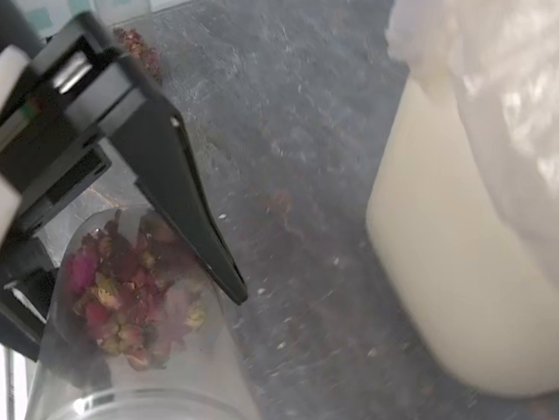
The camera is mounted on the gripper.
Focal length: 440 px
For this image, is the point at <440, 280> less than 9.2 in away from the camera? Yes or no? No.
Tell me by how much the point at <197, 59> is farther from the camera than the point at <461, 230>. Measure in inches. 10.0
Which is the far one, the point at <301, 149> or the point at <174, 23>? point at <174, 23>
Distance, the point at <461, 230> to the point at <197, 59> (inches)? 14.4
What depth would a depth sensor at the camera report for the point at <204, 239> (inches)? 5.9
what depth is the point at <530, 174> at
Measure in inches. 6.8
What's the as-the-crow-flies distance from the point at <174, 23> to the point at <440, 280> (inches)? 16.9
